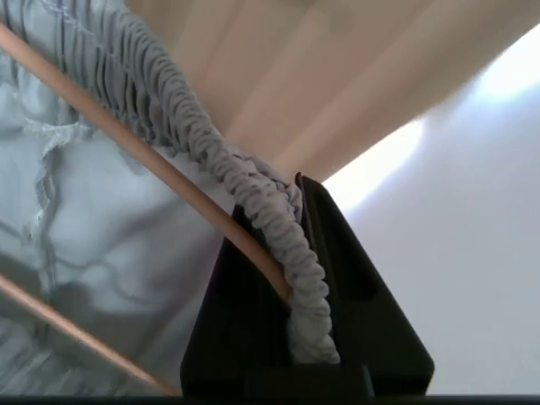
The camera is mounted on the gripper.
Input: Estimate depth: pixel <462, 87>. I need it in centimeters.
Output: I'd say 76.2 centimeters.
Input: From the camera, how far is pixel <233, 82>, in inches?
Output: Looks like 31.1 inches.
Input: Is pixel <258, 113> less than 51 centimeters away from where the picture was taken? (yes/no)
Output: no
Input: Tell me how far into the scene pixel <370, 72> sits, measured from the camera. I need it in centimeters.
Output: I'd say 78.9 centimeters.
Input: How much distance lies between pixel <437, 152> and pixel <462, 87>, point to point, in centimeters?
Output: I'd say 14.7 centimeters.
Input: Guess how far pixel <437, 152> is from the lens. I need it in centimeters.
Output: It's about 84.2 centimeters away.
